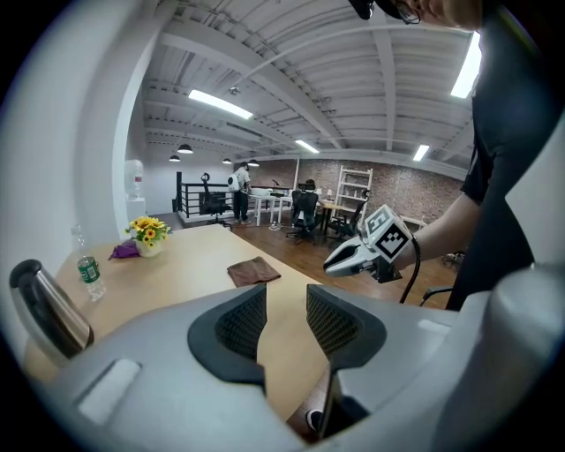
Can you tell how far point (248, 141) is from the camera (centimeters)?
486.0 cm
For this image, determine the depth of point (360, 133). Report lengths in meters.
3.133 m
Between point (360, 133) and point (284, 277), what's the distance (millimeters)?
4448 mm
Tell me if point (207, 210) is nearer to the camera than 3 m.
yes
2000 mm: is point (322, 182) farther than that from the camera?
yes
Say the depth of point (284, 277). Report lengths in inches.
19.4 in
